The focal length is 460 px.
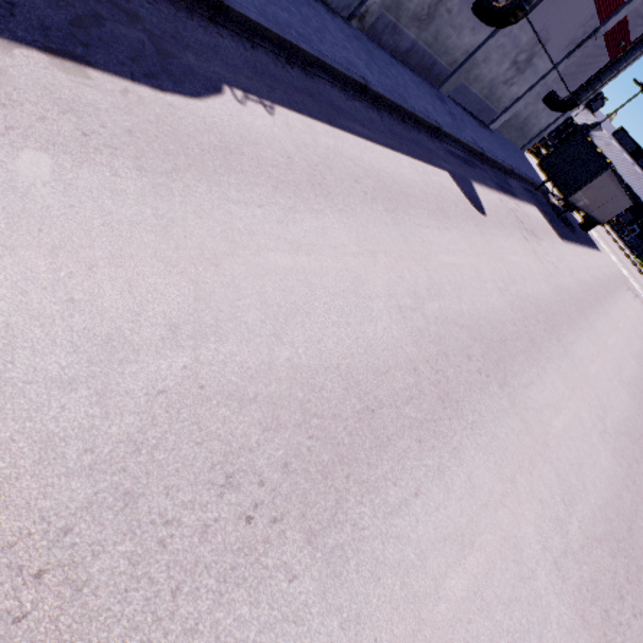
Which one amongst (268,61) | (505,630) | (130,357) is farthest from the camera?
(268,61)

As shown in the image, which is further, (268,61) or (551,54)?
(551,54)

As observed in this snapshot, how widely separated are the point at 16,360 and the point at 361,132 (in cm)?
900

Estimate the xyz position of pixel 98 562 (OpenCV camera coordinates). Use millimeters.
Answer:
(-1209, 1305, 2825)

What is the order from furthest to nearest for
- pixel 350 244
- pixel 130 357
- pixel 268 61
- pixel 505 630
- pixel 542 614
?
pixel 268 61 → pixel 350 244 → pixel 542 614 → pixel 505 630 → pixel 130 357

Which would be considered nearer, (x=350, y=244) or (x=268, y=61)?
(x=350, y=244)

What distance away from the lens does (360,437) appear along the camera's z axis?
15.6ft

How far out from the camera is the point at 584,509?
23.9 ft

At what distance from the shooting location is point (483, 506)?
5.53 metres

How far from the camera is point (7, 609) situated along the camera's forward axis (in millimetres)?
2497

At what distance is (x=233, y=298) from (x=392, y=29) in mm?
17024

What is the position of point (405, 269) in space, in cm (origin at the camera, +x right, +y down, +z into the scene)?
(144, -91, 769)

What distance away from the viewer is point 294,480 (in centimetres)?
397

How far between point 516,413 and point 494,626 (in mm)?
3560

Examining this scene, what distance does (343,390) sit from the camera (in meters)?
4.96

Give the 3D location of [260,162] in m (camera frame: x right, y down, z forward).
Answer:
(-0.83, -2.26, 6.38)

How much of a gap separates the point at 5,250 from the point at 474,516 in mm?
5122

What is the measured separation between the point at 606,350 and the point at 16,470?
16556mm

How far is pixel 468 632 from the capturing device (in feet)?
14.3

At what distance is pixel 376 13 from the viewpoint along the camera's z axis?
1552 centimetres

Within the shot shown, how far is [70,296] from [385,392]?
3365mm

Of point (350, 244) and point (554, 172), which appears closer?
point (350, 244)

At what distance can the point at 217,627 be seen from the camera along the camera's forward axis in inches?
120
